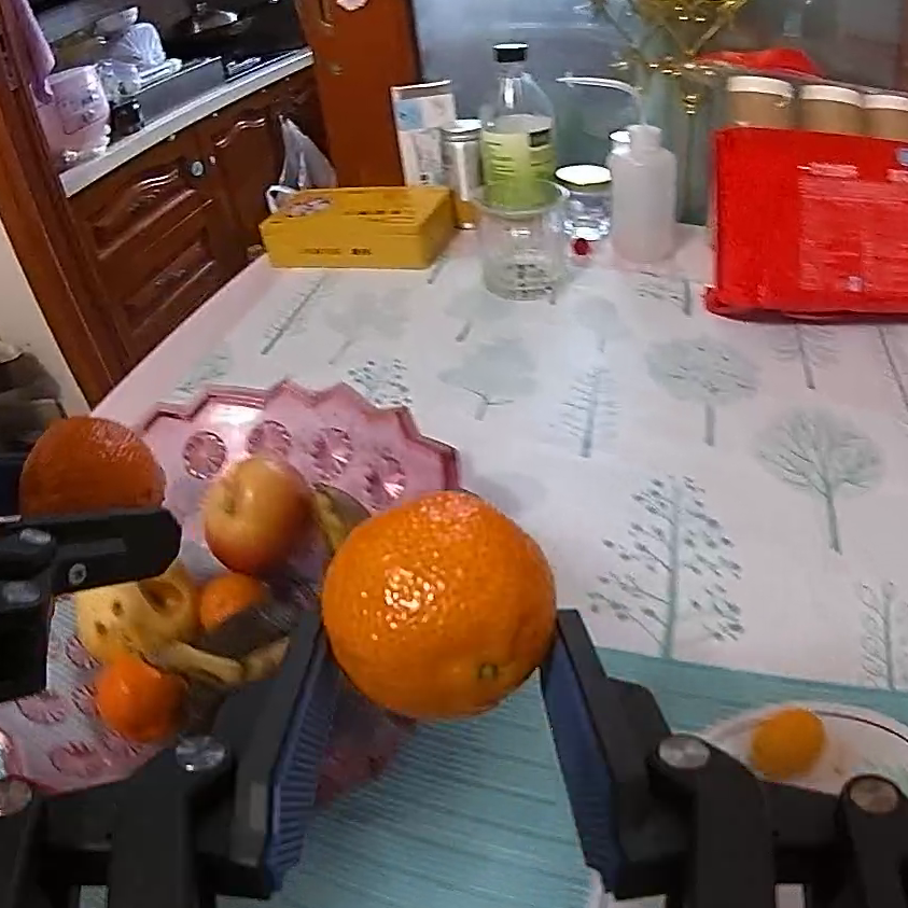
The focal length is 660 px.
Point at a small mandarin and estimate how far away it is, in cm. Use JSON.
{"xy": [141, 697], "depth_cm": 26.1}
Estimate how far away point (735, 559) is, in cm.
34.0
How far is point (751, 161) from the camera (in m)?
0.43
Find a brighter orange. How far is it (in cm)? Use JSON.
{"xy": [439, 605], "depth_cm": 9.9}
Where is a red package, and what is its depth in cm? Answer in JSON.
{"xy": [847, 232], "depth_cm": 43.5}
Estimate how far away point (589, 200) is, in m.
0.60
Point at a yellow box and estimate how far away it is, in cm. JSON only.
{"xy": [357, 226], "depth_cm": 60.7}
